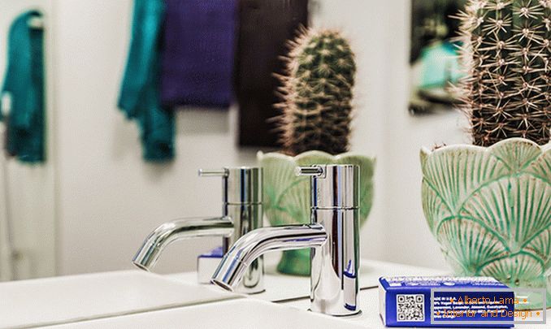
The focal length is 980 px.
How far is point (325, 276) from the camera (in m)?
0.941
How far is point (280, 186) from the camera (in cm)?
111.4
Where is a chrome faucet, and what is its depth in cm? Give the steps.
Pixel: (316, 236)
Endpoints: (225, 288), (358, 196)
Apparent size = sqrt((358 - 225)^2 + (288 - 196)^2) = 162 px
Real size ≈ 15.5 cm
Depth = focal length * real size / apparent size = 980 * 15.5 / 162 = 93.8 cm
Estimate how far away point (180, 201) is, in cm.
105.8
